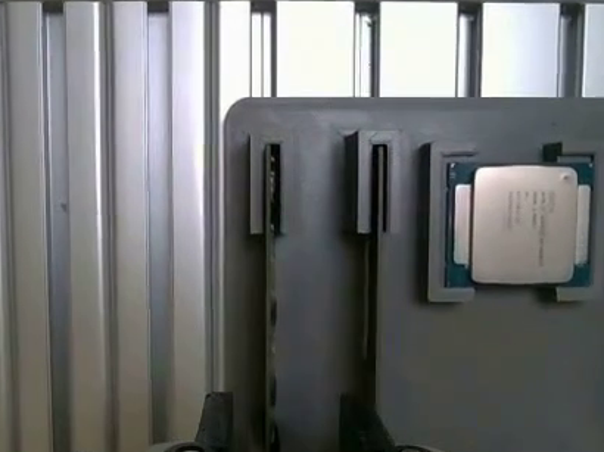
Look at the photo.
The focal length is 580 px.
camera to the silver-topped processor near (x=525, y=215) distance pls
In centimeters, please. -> 20.5 centimeters
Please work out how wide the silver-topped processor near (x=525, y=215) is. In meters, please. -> 0.038 meters
